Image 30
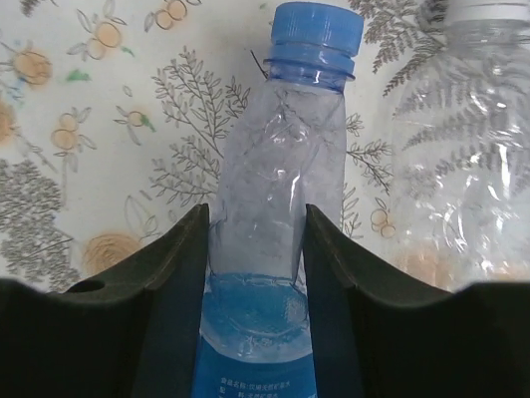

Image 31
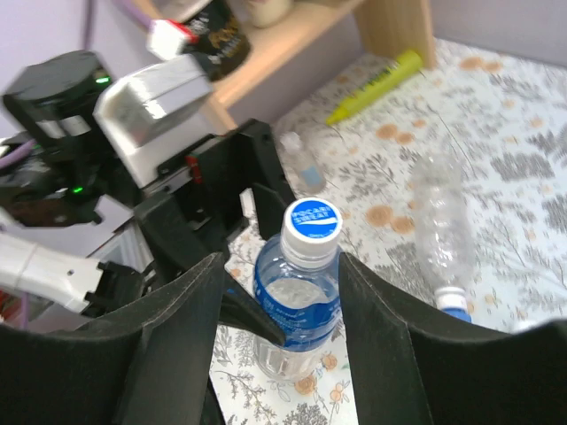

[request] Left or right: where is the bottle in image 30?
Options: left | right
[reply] right
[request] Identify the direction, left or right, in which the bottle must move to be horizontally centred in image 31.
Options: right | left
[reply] left
